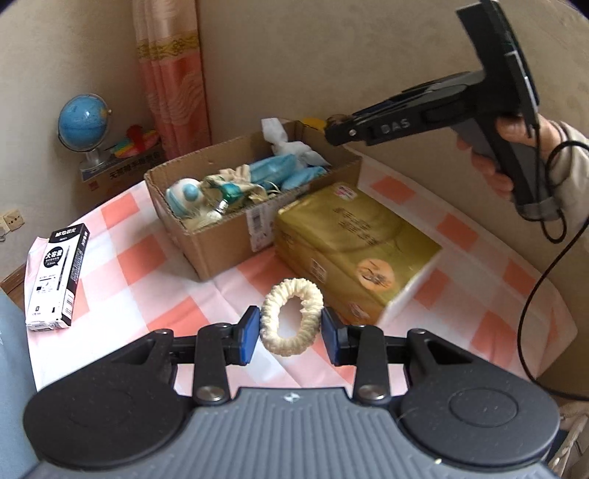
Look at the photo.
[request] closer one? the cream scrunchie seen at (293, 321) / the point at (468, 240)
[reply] cream scrunchie seen at (293, 321)
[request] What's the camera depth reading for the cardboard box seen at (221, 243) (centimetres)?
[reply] 24.7
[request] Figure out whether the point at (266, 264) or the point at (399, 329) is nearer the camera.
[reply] point at (399, 329)
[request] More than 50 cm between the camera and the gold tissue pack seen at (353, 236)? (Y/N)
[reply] N
